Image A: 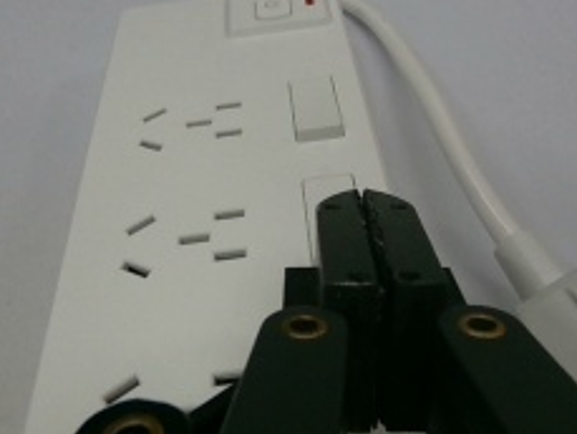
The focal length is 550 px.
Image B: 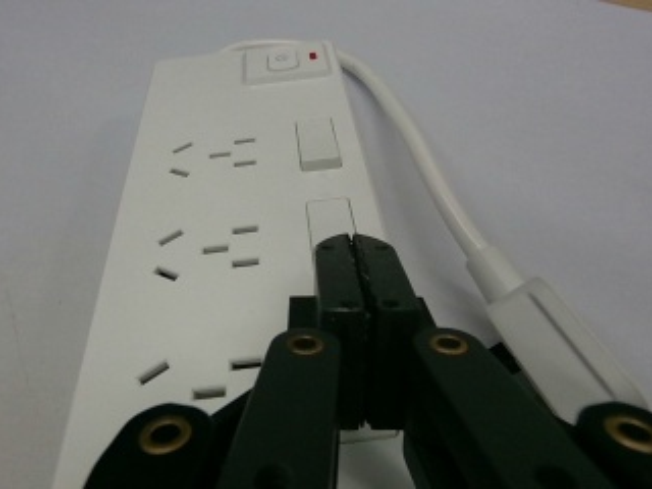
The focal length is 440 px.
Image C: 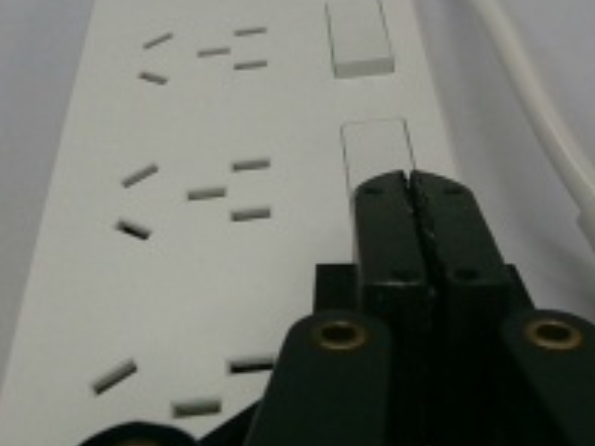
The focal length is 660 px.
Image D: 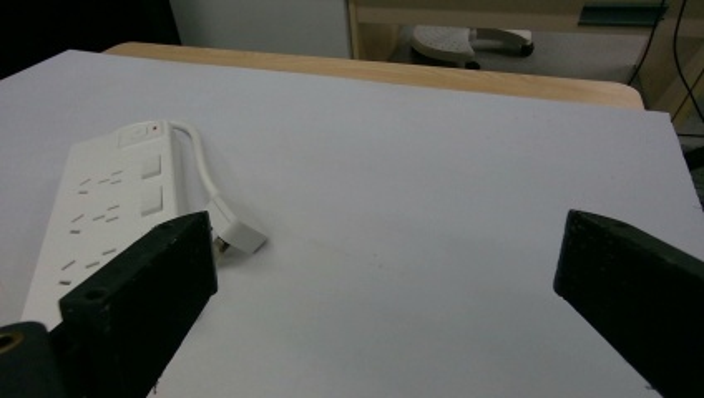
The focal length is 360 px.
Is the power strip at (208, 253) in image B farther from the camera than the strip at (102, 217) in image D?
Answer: No.
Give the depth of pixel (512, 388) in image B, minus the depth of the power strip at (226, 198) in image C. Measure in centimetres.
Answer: -7.1 centimetres.
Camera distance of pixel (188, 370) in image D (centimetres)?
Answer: Approx. 18.8 centimetres.
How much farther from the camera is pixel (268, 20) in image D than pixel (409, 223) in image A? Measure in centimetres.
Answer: 141.4 centimetres.
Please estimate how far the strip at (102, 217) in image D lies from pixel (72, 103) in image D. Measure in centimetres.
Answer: Approx. 28.9 centimetres.
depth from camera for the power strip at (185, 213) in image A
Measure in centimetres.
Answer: Approx. 14.3 centimetres.
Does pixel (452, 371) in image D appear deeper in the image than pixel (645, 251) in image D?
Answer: Yes.
